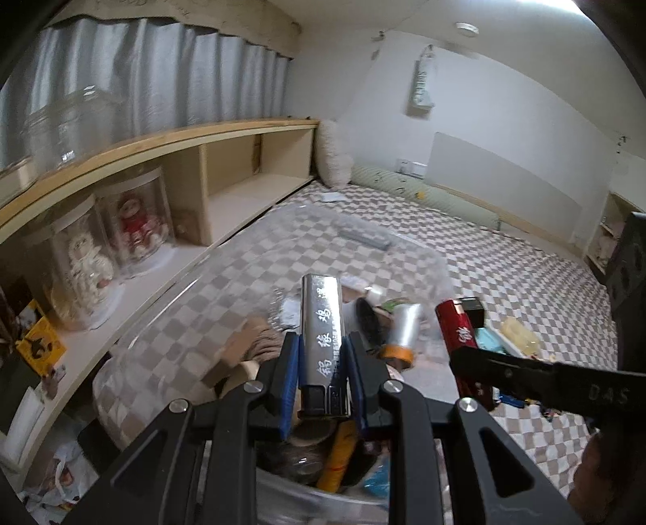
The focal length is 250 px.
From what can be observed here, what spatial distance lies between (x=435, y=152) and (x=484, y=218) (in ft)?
1.477

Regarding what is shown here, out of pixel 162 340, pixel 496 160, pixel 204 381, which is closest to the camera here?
pixel 204 381

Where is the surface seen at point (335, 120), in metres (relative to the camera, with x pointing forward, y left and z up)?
(1.198, -0.085, 0.883)

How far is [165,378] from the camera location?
1.002ft

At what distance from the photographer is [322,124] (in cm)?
94.6

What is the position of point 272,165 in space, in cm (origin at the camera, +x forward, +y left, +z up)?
(110.2, 23.2, 53.9)

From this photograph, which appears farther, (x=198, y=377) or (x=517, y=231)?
(x=517, y=231)

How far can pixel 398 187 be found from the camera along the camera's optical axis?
1.190m

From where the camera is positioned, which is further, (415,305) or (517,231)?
(517,231)

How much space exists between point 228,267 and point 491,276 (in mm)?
844

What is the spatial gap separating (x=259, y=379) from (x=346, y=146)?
117.9cm

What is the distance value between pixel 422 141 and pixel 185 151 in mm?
1193

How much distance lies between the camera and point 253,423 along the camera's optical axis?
67mm

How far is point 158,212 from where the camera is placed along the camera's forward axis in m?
0.466

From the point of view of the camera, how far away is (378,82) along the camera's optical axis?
1002 mm

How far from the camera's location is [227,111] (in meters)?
0.798

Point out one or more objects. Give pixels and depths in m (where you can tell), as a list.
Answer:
- silver lighter (321, 323): 0.126 m
- clear container (306, 501)

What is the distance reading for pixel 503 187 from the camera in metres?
1.086
